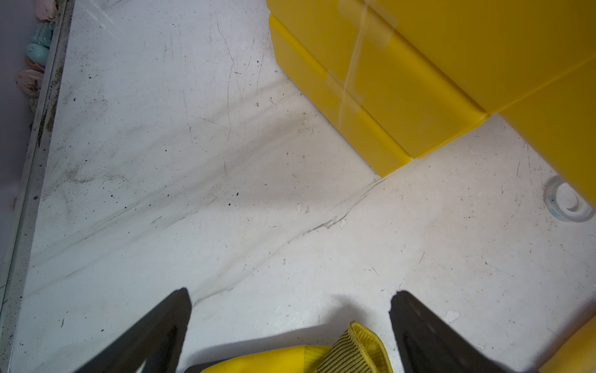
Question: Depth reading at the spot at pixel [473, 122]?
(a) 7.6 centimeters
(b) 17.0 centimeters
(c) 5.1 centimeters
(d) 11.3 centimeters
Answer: d

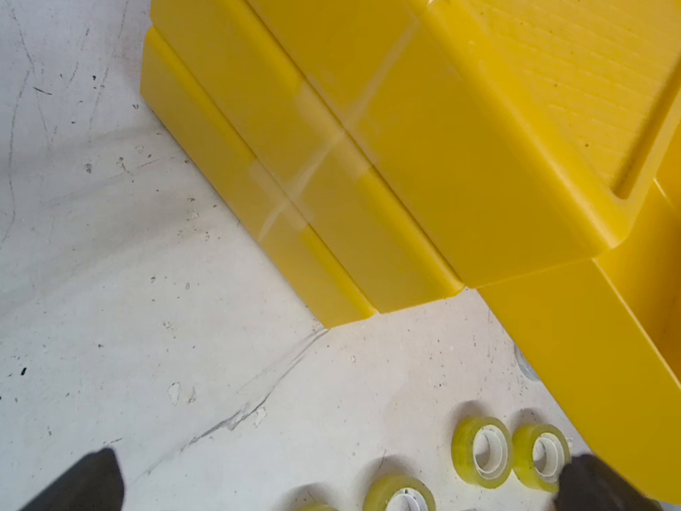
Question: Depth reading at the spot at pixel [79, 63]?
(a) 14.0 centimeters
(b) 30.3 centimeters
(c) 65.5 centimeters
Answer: b

